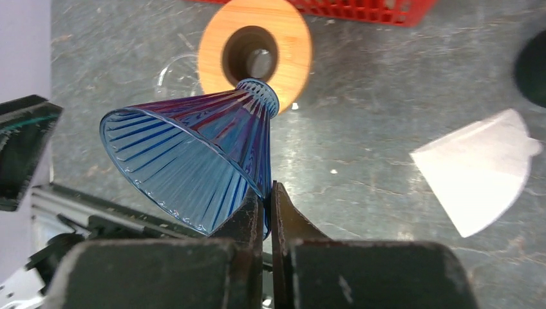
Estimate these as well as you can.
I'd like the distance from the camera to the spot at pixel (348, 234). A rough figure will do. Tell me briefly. Estimated at 39 cm.
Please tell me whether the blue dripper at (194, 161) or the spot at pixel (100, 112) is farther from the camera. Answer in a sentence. The spot at pixel (100, 112) is more distant.
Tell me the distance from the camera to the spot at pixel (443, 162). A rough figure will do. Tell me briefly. 34 cm.
